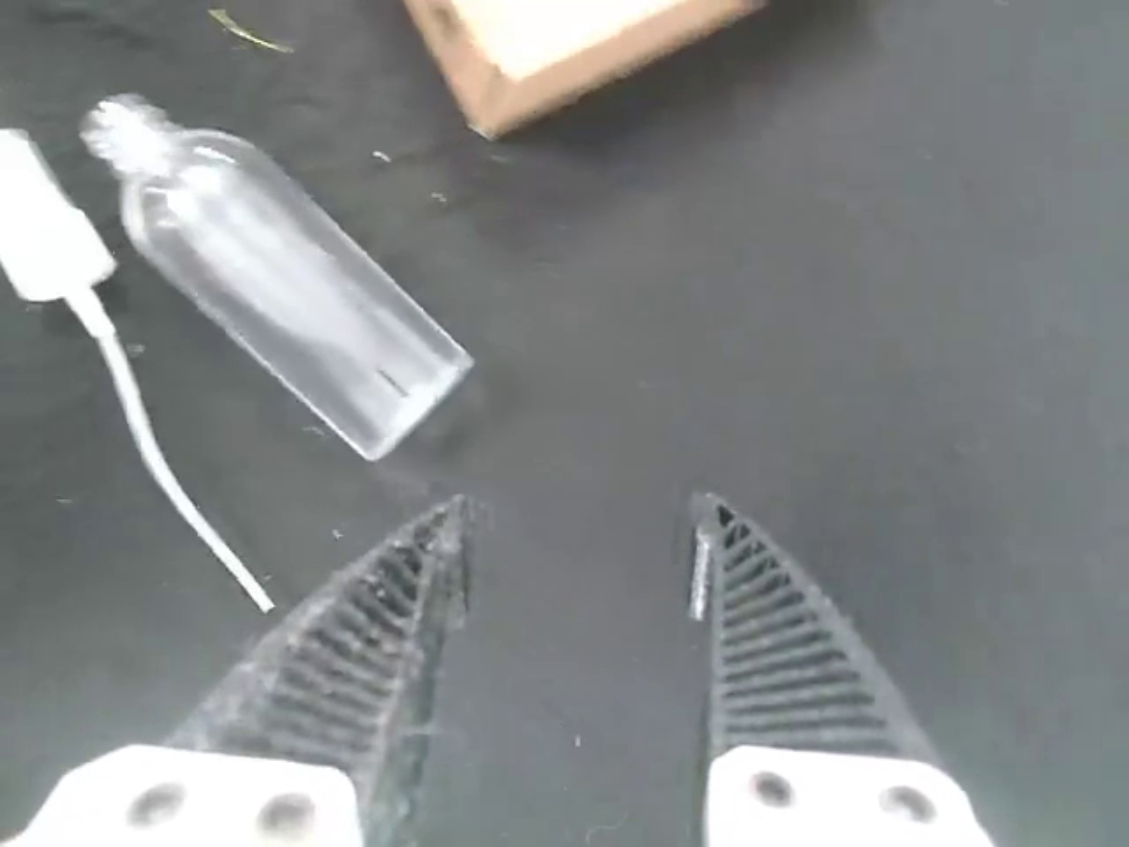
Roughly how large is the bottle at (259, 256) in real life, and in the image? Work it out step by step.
Physical size ≈ 12.5 cm
Edges: (99, 105), (427, 415)
Size in the image = √((427 - 99)² + (415 - 105)²) = 451 px
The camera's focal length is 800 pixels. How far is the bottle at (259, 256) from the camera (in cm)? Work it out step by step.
Depth = focal length · physical size / size in the image = 800 · 12.5 / 451 = 22.2 cm
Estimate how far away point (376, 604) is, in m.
0.105
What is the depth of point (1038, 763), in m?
0.300
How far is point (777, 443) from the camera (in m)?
0.274
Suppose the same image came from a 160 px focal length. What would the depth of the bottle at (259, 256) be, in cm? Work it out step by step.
Depth = focal length · physical size / size in the image = 160 · 12.5 / 451 = 4.4 cm
